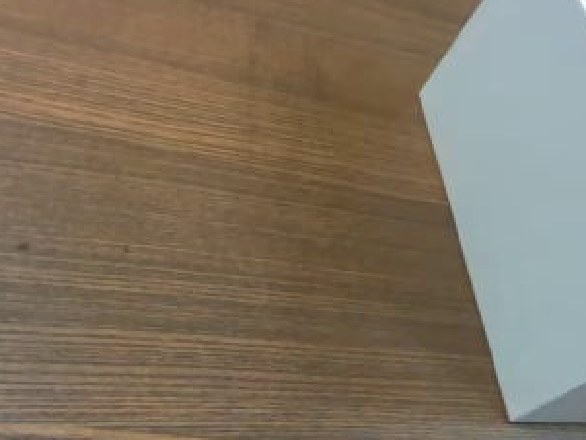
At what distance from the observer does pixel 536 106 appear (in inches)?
9.85

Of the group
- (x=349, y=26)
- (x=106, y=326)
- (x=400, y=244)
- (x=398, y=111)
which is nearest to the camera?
(x=106, y=326)

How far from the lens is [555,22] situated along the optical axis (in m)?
0.248

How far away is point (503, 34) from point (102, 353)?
211mm

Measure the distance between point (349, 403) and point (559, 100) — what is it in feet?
0.452

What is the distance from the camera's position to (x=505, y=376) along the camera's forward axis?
0.245 m

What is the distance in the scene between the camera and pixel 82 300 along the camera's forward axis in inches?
8.25

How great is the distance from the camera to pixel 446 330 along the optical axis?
0.256 m

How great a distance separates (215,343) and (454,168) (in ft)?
0.487

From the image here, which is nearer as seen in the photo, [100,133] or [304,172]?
[100,133]

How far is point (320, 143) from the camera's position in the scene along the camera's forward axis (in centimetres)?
29.4

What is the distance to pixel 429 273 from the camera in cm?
27.2

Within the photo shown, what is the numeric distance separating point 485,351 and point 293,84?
0.154 metres

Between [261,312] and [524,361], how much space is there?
0.102 meters

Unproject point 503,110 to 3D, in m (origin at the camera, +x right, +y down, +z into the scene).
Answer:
(0.089, -0.046, 0.270)

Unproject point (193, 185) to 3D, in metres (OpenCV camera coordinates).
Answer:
(-0.039, -0.013, 0.254)

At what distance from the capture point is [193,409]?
0.201 metres

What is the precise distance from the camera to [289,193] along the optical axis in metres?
0.270

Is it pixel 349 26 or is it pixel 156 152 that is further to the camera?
pixel 349 26

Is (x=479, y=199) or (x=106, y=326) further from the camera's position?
(x=479, y=199)

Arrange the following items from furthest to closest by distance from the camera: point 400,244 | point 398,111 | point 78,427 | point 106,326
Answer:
point 398,111 → point 400,244 → point 106,326 → point 78,427

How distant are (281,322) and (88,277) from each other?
0.069 meters

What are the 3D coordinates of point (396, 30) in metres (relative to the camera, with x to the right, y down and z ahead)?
(0.060, -0.110, 0.374)
